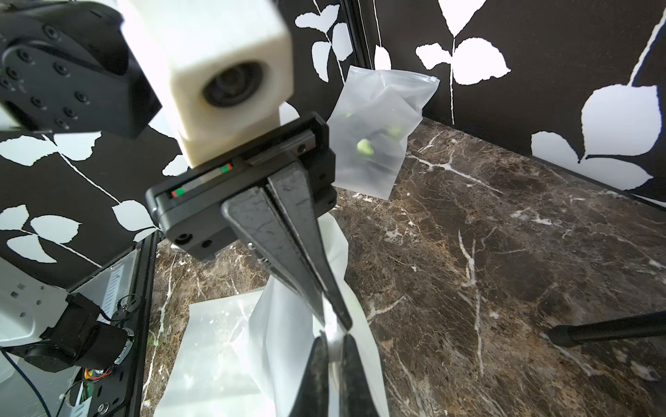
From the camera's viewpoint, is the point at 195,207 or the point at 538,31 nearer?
the point at 195,207

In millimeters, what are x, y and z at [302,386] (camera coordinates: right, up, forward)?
(-8, -47, 68)

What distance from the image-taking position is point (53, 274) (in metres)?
0.584

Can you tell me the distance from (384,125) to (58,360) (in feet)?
2.007

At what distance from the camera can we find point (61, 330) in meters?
0.316

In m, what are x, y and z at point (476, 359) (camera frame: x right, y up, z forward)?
(0.157, -0.144, 0.248)

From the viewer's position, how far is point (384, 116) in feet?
1.564

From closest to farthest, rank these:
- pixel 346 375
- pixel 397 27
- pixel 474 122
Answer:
pixel 346 375 → pixel 474 122 → pixel 397 27

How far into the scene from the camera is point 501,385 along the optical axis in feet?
0.755

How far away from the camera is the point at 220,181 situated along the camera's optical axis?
111 millimetres

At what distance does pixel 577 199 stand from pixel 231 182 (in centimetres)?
42.2

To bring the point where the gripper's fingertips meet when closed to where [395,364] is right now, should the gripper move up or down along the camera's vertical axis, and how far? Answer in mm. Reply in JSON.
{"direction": "down", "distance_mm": 111}

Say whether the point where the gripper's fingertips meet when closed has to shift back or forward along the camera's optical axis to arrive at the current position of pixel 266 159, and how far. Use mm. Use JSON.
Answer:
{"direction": "forward", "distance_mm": 25}

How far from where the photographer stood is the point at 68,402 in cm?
38.5

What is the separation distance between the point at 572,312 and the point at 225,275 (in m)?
0.498

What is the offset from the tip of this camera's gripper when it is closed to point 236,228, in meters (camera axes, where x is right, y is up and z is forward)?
(-0.043, 0.044, 0.012)

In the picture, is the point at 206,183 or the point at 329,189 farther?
the point at 329,189

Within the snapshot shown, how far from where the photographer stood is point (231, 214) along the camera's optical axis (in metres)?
0.104

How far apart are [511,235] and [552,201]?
7.6 centimetres

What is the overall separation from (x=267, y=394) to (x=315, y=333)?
0.841ft

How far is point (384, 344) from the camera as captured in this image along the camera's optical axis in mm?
286

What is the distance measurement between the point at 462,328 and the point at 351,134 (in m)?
0.356

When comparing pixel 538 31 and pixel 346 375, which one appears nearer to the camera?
pixel 346 375

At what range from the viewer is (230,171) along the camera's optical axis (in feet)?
0.375

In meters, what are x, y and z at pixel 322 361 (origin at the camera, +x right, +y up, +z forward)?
(-0.002, -0.046, 0.078)

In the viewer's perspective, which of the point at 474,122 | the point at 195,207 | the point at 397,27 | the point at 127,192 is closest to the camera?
the point at 195,207

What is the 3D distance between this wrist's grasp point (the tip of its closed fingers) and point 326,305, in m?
0.015
